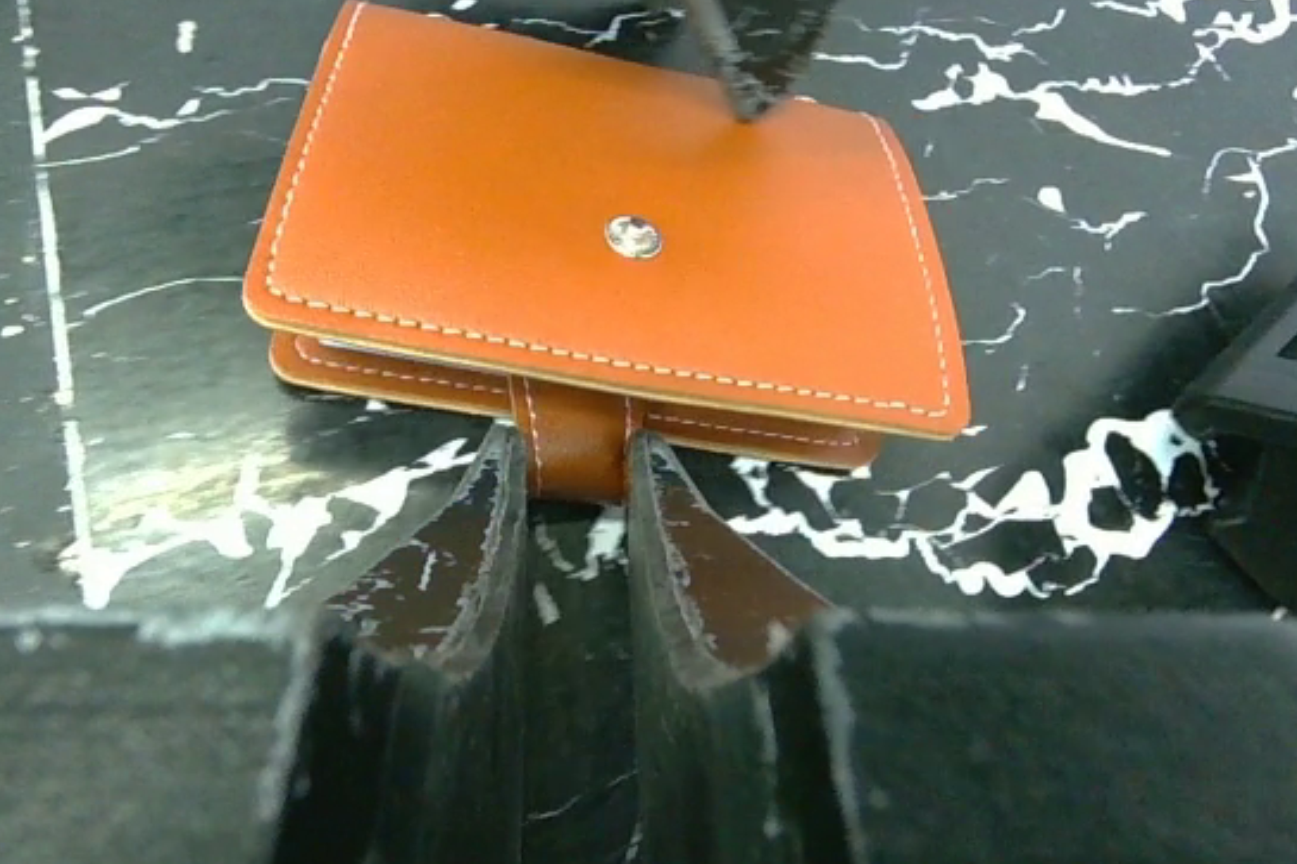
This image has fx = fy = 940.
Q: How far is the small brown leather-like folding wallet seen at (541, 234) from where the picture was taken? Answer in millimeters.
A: 140 mm
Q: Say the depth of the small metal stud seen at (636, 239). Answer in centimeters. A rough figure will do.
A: 14 cm
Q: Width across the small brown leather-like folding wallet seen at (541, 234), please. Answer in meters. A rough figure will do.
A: 0.11 m
